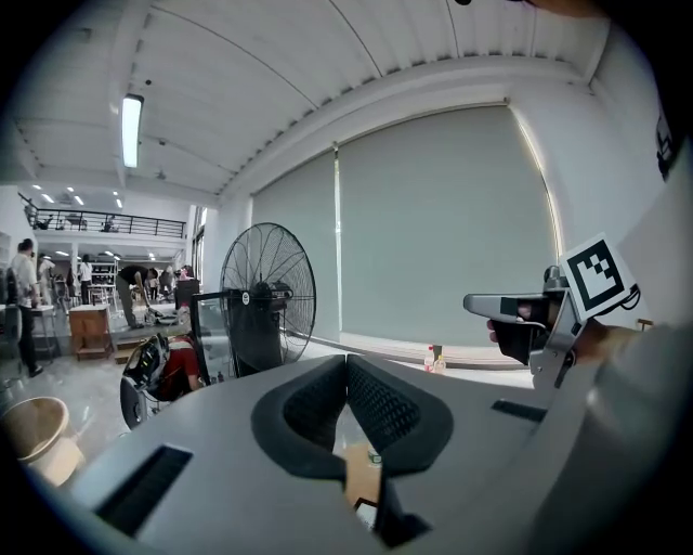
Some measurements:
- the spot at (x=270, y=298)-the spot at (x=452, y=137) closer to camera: The spot at (x=270, y=298).
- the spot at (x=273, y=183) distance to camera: 7.7 ft.
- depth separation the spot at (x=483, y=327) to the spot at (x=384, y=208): 1.4 ft.
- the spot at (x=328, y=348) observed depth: 5.9 ft.
